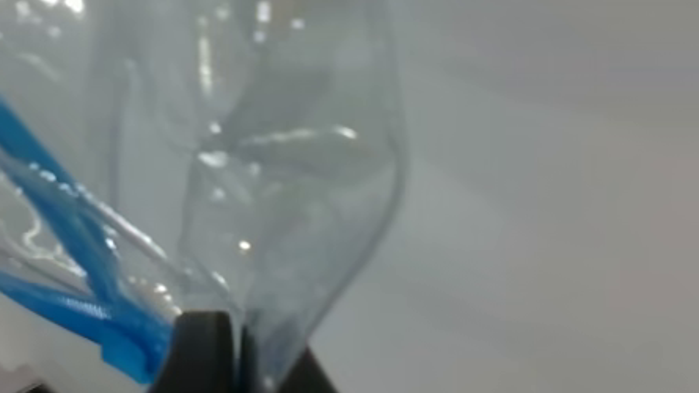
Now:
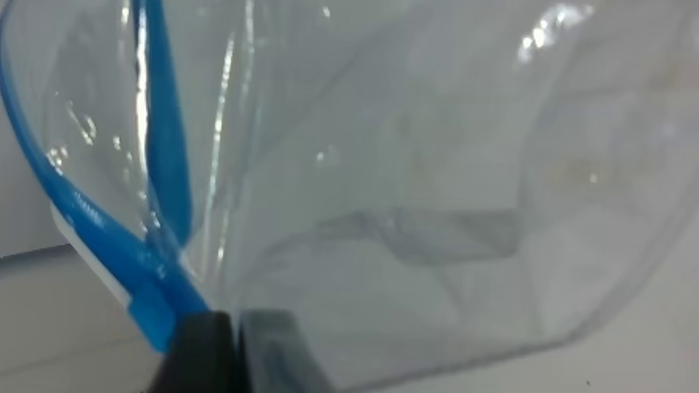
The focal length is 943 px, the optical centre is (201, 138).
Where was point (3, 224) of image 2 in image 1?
out of view
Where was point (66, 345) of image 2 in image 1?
out of view
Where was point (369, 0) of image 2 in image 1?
out of view
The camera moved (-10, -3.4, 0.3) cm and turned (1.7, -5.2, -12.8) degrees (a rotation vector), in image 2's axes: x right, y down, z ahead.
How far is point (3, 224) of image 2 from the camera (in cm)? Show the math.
Same point in image 1: out of view, so can't triangulate
Depth ≈ 91.3 cm
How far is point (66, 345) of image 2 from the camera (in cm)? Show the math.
Same point in image 1: out of view, so can't triangulate
Depth ≈ 139.5 cm
